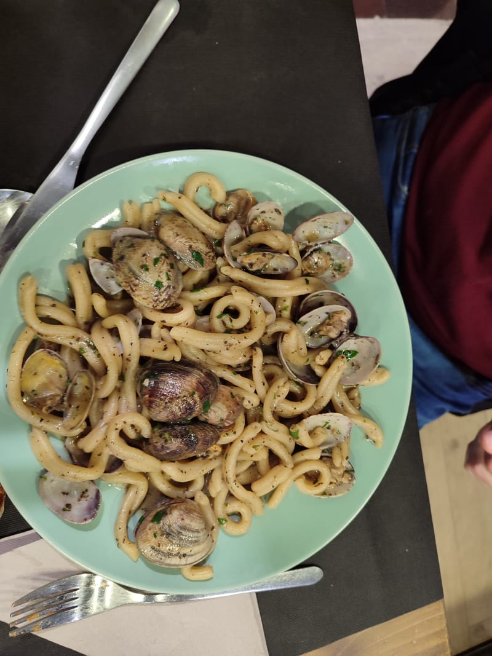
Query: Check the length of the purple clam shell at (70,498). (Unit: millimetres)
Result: 37 mm
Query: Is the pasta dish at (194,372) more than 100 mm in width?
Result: Yes
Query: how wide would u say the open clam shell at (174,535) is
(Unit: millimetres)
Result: 45 mm
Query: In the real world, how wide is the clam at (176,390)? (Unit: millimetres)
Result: 47 mm
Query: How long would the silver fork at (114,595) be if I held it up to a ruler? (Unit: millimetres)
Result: 202 mm
